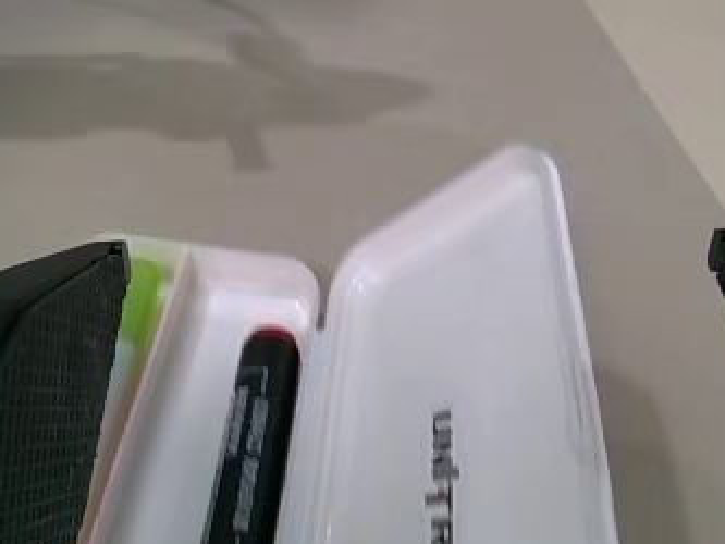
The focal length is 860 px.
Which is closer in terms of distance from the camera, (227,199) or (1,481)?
(1,481)

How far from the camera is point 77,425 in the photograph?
0.084 meters

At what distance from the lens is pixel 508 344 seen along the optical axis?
20.9 cm

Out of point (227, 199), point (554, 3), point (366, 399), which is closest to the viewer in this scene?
point (366, 399)

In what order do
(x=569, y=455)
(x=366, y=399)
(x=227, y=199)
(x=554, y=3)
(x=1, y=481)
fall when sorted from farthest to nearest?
(x=554, y=3)
(x=227, y=199)
(x=366, y=399)
(x=569, y=455)
(x=1, y=481)

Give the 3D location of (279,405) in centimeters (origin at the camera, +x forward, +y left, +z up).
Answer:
(25.1, 2.4, -3.8)

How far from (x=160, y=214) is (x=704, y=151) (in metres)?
0.254

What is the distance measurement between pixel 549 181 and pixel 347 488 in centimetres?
9.9

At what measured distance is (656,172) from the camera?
15.31 inches

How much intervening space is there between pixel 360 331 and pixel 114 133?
0.161m

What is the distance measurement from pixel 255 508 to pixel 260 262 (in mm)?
104

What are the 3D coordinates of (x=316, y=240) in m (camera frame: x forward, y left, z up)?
(0.336, 0.018, 0.013)

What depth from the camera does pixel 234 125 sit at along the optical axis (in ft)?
1.253

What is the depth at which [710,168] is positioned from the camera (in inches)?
15.51

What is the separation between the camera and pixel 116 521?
249 mm

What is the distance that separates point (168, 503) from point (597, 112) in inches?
11.08

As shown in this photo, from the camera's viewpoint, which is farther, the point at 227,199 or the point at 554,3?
the point at 554,3

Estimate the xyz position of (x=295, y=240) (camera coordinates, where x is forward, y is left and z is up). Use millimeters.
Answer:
(334, 26, 13)

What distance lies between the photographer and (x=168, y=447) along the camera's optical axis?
26.7 centimetres

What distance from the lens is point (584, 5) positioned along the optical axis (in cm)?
50.9

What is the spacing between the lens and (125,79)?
39.7 cm

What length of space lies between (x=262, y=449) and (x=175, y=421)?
0.047m

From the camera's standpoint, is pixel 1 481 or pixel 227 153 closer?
pixel 1 481
